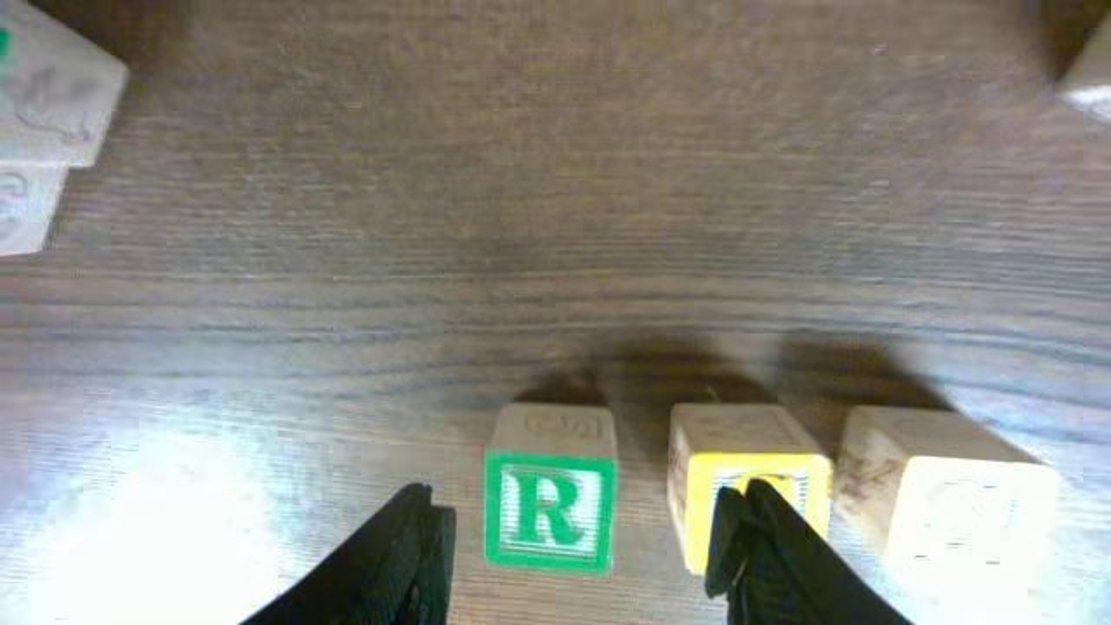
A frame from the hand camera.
How wide does the hand have to open to take the green-faced wooden cube @ (552, 445)?
Options: 2.9 cm | 6.6 cm | 9.9 cm | 4.4 cm
Answer: 2.9 cm
Straight-line distance, the plain wooden cube @ (946, 495) to the yellow-faced cube @ (738, 441)?
Options: 7.2 cm | 11.4 cm | 18.1 cm | 4.6 cm
Answer: 4.6 cm
